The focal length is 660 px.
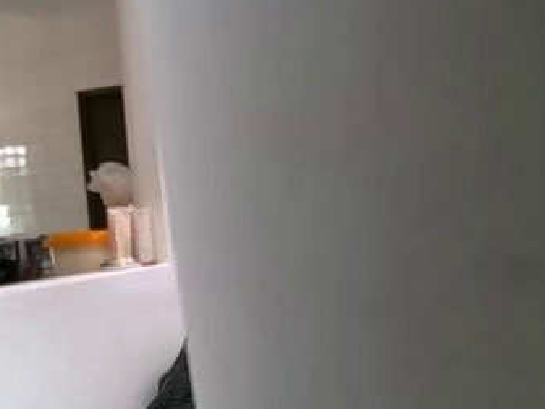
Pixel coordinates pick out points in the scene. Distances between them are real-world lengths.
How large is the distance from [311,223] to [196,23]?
0.017m

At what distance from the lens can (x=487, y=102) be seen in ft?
0.142

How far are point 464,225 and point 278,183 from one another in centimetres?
1.4

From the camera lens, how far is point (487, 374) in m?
0.048

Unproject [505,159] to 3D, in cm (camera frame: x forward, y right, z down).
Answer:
(4.4, 1.6, -0.3)

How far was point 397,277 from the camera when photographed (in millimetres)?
48

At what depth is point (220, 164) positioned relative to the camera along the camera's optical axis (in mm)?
53

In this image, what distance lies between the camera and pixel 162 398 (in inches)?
3.16

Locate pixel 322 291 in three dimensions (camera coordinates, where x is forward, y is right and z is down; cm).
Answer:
(5.1, 0.4, 0.7)

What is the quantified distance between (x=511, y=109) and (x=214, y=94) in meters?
0.022

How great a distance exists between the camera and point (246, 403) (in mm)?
58

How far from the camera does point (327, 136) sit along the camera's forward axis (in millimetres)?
47

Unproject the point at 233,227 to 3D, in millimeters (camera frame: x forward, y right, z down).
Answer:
(54, -3, 2)

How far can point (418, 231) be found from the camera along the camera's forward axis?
0.153 ft

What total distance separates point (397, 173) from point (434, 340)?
13mm

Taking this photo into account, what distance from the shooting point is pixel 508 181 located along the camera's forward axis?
1.74 inches
